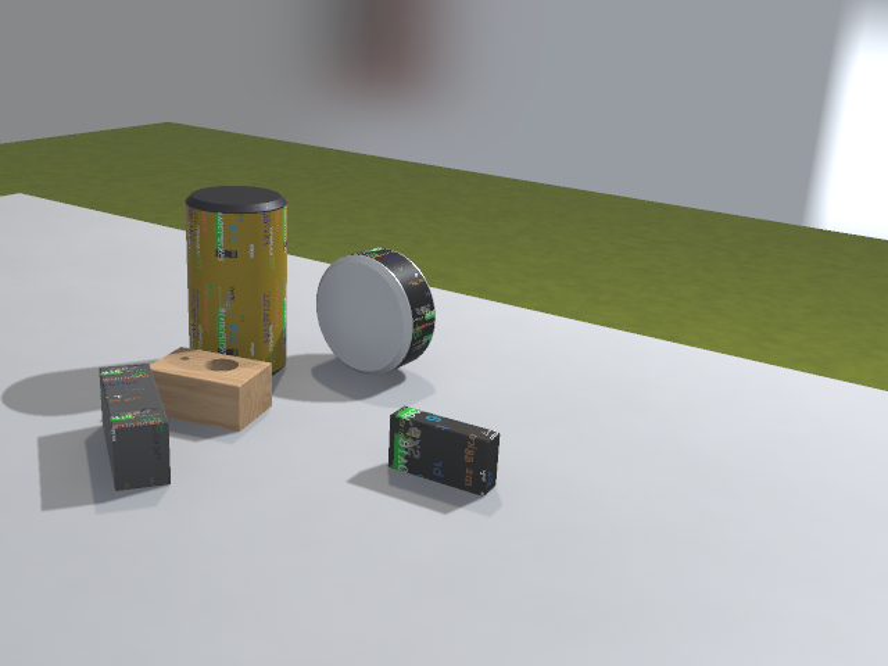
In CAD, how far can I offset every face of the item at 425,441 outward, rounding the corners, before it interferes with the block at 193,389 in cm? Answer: approximately 9.9 cm
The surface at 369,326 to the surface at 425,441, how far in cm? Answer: approximately 14.9 cm
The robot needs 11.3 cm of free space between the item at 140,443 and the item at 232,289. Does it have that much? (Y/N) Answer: N
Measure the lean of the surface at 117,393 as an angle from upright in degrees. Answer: approximately 90 degrees
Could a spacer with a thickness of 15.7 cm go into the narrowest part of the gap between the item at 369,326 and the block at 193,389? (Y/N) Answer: N
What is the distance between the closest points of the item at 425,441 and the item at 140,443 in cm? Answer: approximately 12.0 cm
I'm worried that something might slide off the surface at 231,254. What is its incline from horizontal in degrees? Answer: approximately 90 degrees
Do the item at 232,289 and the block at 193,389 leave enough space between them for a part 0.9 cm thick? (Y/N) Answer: Y
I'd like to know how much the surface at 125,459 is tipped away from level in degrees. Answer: approximately 90 degrees
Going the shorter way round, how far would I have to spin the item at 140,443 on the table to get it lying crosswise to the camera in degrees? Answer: approximately 68 degrees
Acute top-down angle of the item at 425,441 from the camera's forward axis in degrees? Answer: approximately 62 degrees
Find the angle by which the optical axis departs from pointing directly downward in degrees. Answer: approximately 70 degrees
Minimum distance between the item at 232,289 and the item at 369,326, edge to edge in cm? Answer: approximately 2.2 cm
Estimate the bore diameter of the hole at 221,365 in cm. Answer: approximately 2.1 cm
